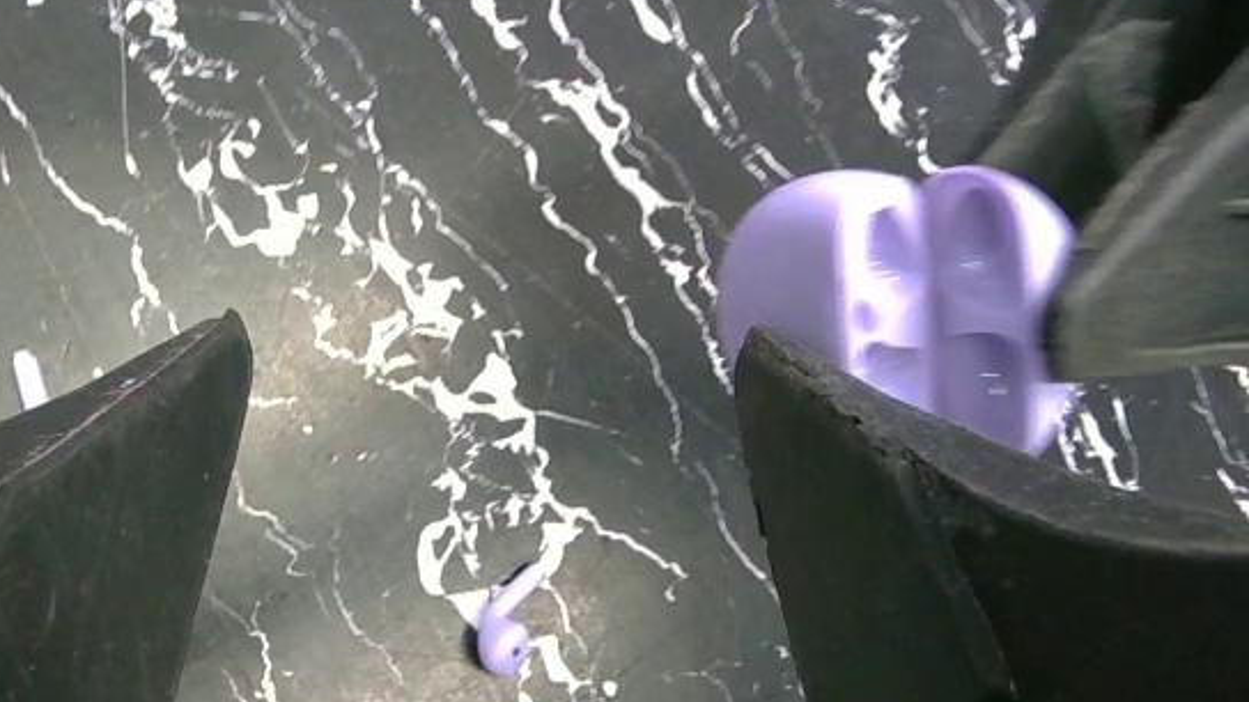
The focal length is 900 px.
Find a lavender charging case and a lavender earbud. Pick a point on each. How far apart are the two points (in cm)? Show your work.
Lavender charging case: at (919, 285), depth ≈ 13.7 cm
Lavender earbud: at (501, 636), depth ≈ 25.4 cm
Offset across the image ≈ 12.4 cm
Depth offset = 25.4 − 13.7 = 11.7 cm
Distance = √(offset across the image² + depth offset²) = √(12.4² + 11.7²) = 17.0 cm
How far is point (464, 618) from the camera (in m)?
0.260
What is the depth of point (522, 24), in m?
0.343
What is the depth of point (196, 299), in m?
0.261
